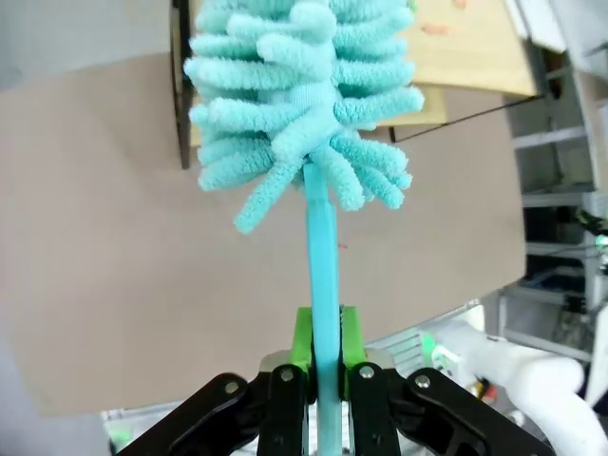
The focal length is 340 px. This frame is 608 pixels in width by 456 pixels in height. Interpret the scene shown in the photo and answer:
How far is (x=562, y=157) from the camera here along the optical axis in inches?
100.72

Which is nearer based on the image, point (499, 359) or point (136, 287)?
point (136, 287)

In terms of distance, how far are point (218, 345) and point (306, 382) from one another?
501 mm

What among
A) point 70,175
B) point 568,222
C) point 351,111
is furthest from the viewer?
point 568,222

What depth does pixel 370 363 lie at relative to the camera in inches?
4.29

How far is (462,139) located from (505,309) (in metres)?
1.762

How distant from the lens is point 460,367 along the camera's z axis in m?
0.812

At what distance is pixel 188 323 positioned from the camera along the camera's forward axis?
54.4cm

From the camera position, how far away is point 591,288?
1334 mm

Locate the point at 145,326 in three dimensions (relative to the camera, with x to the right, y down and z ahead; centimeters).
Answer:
(-26.5, 15.6, 52.1)

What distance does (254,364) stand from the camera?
0.583 meters

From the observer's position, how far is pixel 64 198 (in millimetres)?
468

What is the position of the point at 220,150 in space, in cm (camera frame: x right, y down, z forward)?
(-2.9, -2.8, 11.4)

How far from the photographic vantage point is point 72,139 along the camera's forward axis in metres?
0.467

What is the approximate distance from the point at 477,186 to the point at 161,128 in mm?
685

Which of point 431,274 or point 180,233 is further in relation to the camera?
point 431,274

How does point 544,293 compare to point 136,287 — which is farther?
point 544,293

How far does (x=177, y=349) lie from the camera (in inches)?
21.22

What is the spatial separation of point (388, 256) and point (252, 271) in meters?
0.267

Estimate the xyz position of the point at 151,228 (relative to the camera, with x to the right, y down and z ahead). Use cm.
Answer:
(-24.7, -0.8, 52.0)

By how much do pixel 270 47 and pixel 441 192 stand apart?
68.8 cm

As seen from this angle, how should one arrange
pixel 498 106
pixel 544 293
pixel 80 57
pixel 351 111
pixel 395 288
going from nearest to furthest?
1. pixel 351 111
2. pixel 395 288
3. pixel 498 106
4. pixel 80 57
5. pixel 544 293

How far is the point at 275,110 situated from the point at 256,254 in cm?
48.9
